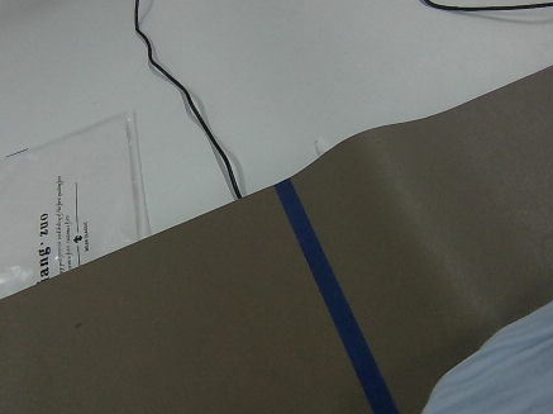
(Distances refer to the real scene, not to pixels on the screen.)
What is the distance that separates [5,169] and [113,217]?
0.15 meters

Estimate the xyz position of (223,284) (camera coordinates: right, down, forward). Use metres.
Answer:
(-0.028, 0.041, 0.311)

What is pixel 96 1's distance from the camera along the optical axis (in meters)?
0.71

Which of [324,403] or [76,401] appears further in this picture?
[76,401]

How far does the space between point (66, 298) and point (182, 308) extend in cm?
7.4

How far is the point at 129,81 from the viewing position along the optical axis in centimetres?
60.7

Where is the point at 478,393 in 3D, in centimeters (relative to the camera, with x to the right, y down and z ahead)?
(8.3, 7.7, 24.3)

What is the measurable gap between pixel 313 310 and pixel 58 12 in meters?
0.59

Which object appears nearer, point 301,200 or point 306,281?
point 306,281

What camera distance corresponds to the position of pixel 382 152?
331mm

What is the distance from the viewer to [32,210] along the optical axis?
20.74 inches

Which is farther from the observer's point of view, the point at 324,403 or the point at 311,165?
the point at 311,165

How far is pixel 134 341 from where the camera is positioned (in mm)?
304

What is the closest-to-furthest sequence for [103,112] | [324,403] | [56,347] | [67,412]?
[324,403] → [67,412] → [56,347] → [103,112]

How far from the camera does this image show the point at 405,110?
493mm

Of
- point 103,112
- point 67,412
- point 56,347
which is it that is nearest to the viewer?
point 67,412

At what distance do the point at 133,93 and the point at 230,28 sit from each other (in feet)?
0.40

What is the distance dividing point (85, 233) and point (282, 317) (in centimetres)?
26.2

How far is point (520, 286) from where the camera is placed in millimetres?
272

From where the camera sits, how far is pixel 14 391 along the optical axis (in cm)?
30.4

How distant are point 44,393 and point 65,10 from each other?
0.56m

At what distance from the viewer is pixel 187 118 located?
0.55 m

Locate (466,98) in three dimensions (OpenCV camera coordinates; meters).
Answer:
(0.153, -0.088, 0.485)
